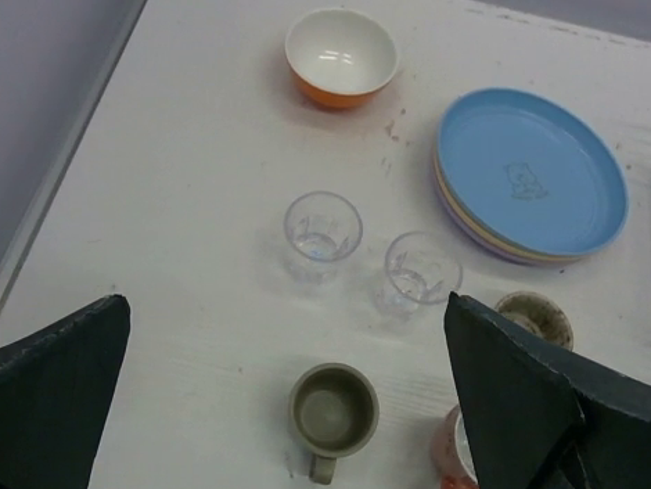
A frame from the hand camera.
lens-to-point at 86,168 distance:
50.4 cm
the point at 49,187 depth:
50.0 cm
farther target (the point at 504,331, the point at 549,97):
The point at 549,97
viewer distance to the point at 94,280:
45.9 cm
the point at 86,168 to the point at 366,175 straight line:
27.0 cm
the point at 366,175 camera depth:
54.2 cm
